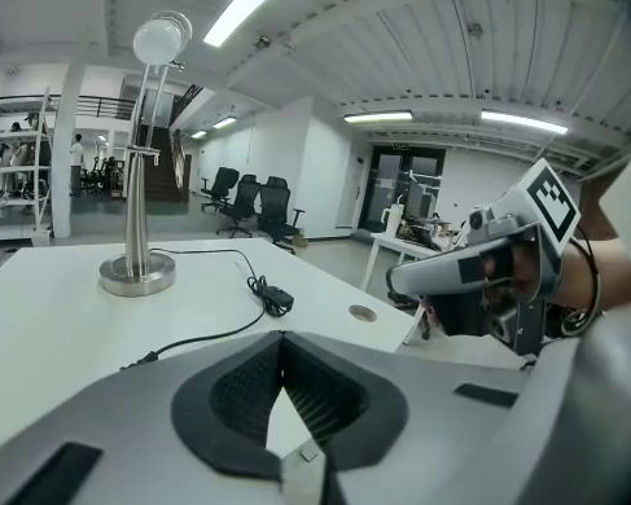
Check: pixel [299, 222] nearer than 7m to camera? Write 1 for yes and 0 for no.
1
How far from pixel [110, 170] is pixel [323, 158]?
4.6m
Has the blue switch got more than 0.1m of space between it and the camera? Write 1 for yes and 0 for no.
I can't see the blue switch here.
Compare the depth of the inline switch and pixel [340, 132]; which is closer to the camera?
the inline switch
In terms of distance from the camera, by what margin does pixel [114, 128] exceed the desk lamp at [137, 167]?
2.1m
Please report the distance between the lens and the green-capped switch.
I don't see a green-capped switch.
